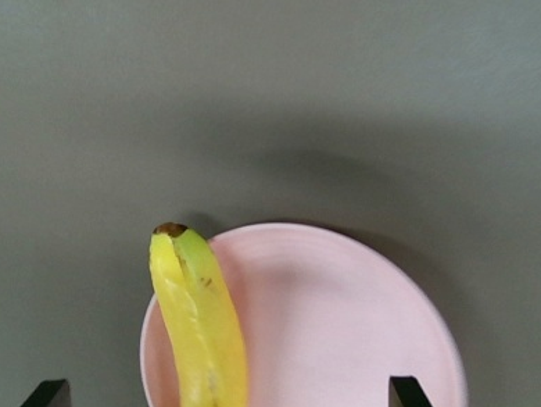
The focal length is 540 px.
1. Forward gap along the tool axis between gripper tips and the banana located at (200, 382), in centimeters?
~13.1 cm
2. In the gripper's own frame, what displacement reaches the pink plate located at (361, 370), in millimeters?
right 70 mm, down 66 mm, forward 151 mm
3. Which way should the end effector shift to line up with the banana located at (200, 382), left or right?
left
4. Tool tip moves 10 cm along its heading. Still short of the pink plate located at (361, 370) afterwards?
yep
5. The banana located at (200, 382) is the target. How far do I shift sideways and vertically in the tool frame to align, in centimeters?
left 2.5 cm, down 6.3 cm
